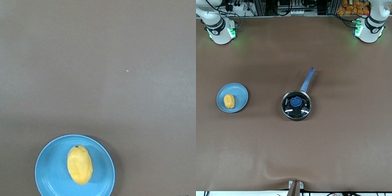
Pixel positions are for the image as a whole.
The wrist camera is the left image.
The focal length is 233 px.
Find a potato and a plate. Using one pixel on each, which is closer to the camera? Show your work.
Potato: pixel (80, 165), depth ≈ 51.6 cm
Plate: pixel (51, 182), depth ≈ 57.8 cm
Comparison: 51.6 < 57.8
Closer: potato
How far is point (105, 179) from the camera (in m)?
0.57
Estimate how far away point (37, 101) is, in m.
0.58
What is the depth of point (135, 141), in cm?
57.1
